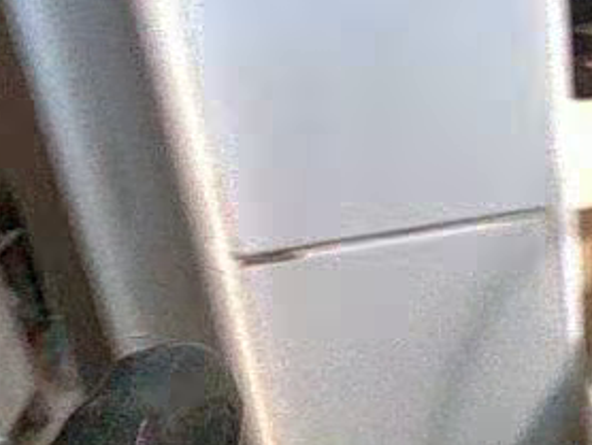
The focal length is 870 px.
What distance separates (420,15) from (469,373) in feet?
0.49

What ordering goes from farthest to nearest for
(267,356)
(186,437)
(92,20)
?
(267,356) → (92,20) → (186,437)

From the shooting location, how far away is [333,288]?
35.1cm

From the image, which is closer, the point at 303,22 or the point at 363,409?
the point at 303,22

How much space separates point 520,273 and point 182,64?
156 millimetres

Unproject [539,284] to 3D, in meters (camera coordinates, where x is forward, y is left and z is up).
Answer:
(0.352, -0.101, -0.026)

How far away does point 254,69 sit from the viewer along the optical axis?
31.7cm

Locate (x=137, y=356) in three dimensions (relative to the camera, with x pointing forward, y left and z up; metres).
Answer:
(0.099, 0.018, -0.015)

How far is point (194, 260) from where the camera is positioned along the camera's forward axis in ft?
1.10

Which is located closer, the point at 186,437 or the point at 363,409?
the point at 186,437

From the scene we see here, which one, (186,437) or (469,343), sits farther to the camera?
(469,343)

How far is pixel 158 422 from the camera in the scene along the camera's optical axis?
7.6cm

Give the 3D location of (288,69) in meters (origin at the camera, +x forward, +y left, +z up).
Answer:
(0.318, 0.002, 0.054)

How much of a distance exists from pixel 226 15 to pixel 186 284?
3.98 inches

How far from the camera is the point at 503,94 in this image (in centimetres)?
32.3

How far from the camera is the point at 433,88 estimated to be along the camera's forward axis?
321mm

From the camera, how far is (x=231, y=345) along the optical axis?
1.133ft

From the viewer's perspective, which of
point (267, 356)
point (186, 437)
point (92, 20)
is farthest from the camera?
point (267, 356)

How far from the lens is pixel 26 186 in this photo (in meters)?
0.38

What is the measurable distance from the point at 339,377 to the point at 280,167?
9.6 cm

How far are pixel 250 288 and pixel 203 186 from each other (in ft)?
0.16

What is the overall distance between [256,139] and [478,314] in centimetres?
11.7

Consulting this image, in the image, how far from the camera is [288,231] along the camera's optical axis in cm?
34.1
